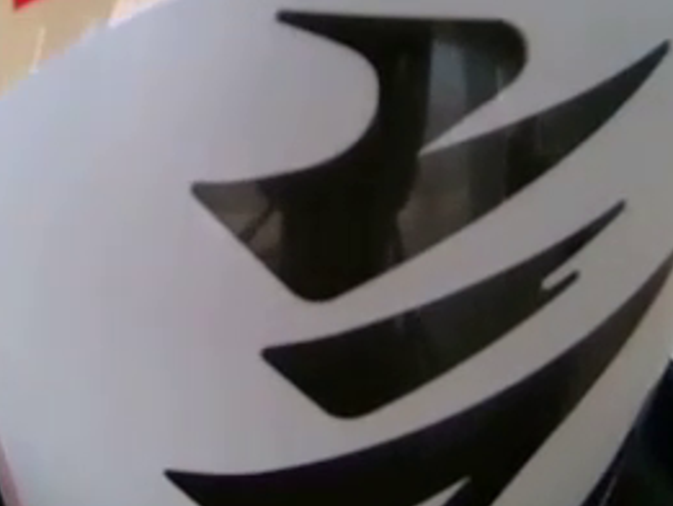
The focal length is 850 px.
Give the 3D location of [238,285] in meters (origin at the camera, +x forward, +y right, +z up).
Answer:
(0.060, -0.007, -0.002)

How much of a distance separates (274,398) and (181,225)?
0.051 feet

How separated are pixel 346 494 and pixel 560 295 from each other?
0.075 ft

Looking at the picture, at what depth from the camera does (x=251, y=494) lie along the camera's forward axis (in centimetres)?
6.8

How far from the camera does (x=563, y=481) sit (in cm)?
7.6

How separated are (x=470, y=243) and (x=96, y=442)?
0.109ft

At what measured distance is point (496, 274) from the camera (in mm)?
64

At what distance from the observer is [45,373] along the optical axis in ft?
0.211

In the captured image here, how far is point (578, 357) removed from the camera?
0.070 meters

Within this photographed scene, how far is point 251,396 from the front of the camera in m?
0.064

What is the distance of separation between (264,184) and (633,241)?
2.9cm

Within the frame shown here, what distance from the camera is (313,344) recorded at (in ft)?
0.205

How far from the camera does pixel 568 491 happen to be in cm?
7.7

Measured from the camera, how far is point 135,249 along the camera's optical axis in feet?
0.193

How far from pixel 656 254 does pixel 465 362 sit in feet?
0.057

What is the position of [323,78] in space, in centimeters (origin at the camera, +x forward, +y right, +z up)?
(5.6, -0.1, 1.1)

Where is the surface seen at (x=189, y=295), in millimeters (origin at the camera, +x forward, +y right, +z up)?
(60, -11, -3)
